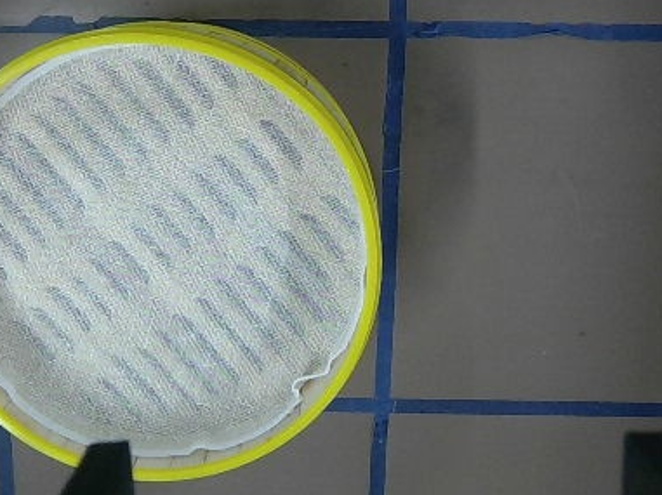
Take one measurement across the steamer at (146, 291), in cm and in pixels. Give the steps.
Real size: about 22.2 cm
Opposite edges: (146, 23), (146, 480)
Apparent size = 480 - 23 = 457 px
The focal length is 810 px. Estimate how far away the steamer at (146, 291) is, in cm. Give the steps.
Distance from the camera = focal length * real size / apparent size = 810 * 22.2 / 457 = 39.3 cm
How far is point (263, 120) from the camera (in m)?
0.394
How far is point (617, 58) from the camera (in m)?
0.471
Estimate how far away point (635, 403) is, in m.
0.514
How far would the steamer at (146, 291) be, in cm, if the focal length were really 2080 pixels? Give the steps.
Distance from the camera = focal length * real size / apparent size = 2080 * 22.2 / 457 = 101.0 cm
